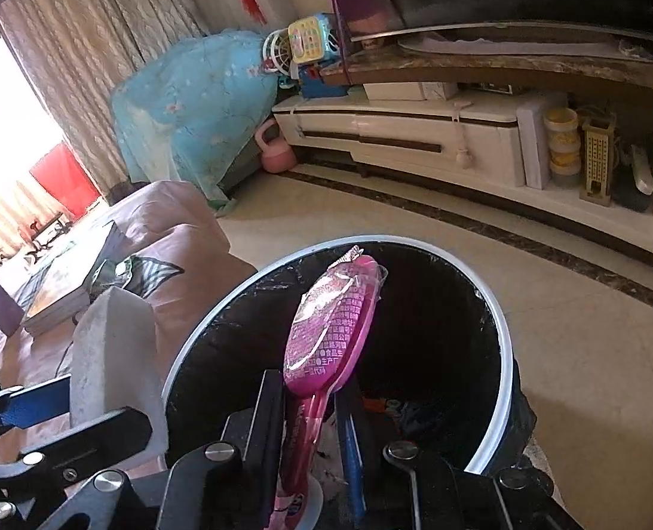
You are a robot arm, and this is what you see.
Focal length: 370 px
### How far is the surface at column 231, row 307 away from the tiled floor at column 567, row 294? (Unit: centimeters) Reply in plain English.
The actual distance between the surface at column 231, row 307 and the tiled floor at column 567, row 294 is close to 75 centimeters.

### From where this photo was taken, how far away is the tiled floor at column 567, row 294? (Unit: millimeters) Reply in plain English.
Along the camera's viewing axis, the tiled floor at column 567, row 294 is 694 millimeters out.

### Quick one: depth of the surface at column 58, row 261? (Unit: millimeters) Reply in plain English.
The surface at column 58, row 261 sits 516 millimeters from the camera.

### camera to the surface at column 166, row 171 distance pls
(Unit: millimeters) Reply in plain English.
From the lens, the surface at column 166, row 171 is about 1646 millimeters away.

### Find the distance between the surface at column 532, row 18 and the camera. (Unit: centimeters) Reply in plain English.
The surface at column 532, row 18 lies at roughly 67 centimeters from the camera.

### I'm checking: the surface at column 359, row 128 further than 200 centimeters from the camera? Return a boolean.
false

